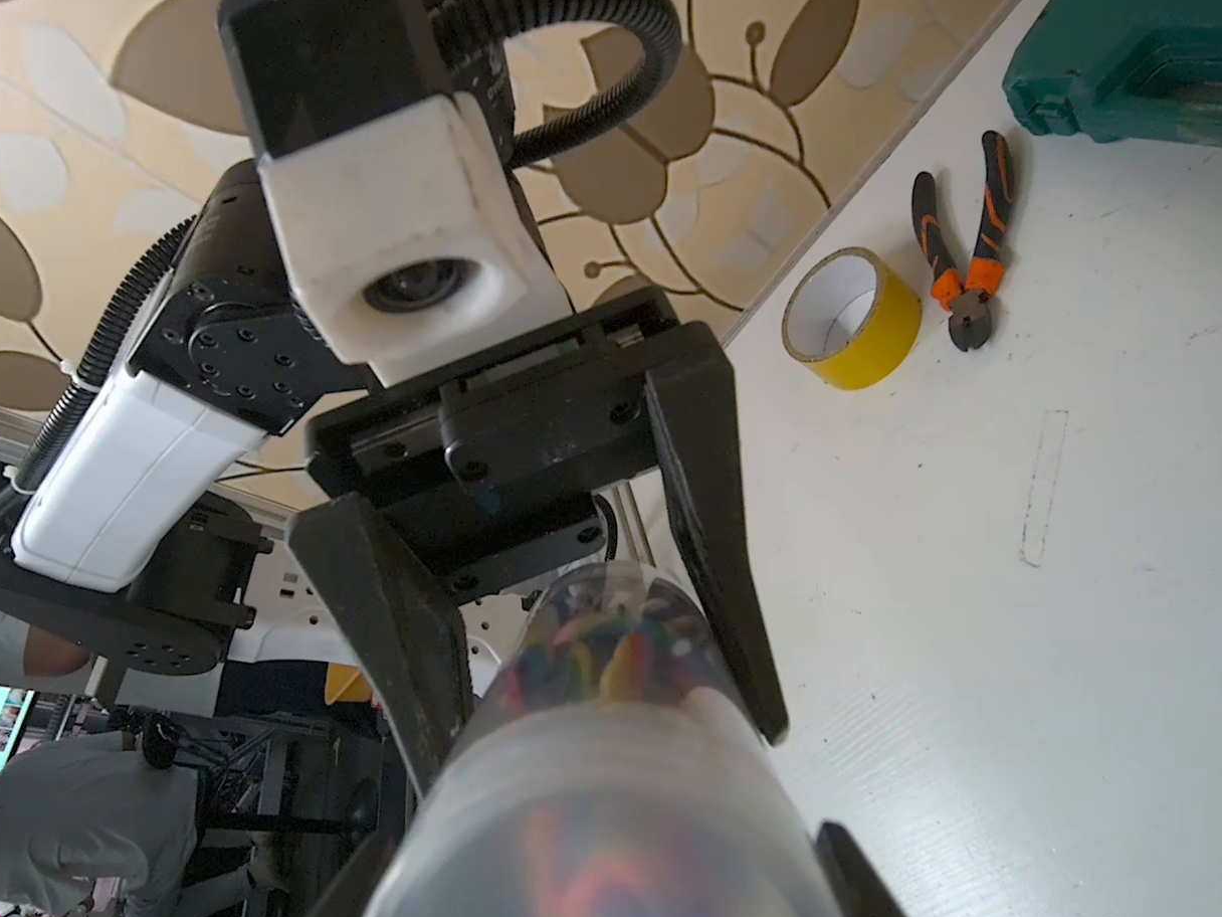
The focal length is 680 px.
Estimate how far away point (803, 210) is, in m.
0.669
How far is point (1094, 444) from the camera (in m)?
0.375
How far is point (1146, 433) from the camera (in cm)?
35.7
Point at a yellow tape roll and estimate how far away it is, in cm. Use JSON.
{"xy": [848, 329], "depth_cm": 52.6}
